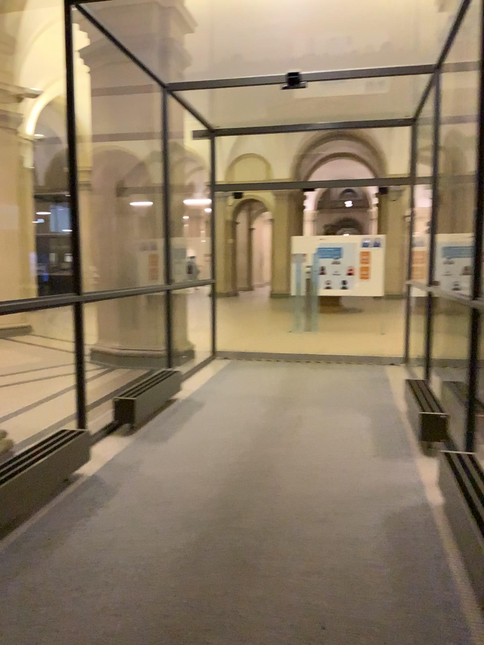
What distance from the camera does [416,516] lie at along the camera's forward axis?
9.50 ft

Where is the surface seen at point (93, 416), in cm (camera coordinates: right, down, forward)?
(-127, 87, 464)

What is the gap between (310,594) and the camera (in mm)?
2234

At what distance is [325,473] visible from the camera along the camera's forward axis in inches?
138

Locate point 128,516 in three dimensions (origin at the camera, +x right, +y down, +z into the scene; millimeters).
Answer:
(-611, 1093, 2920)

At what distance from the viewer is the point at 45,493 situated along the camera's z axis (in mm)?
3045

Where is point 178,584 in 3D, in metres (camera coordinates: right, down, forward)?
(-0.27, 1.15, 2.30)

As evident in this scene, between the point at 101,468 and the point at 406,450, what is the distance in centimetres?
213

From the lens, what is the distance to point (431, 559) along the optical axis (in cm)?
249

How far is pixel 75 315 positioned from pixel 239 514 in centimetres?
182

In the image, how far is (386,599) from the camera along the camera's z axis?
220 cm

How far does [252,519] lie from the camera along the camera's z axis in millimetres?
2885

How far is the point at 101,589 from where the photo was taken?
2.28m

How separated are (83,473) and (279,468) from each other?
1.29 metres

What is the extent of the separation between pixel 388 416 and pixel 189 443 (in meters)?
1.78

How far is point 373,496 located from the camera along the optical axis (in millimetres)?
3156
